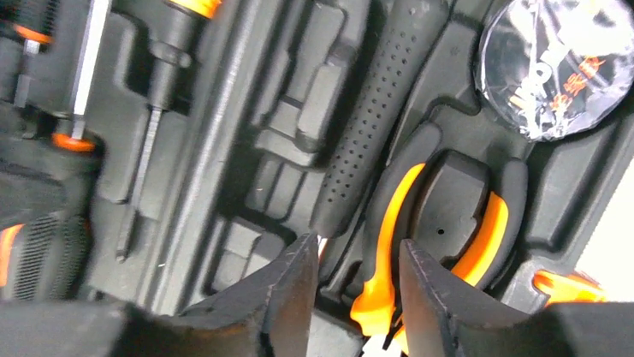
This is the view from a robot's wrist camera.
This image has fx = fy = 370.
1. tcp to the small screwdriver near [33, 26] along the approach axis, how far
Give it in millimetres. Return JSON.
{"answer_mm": 75}
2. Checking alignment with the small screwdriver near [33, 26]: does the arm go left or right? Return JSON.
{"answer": "left"}
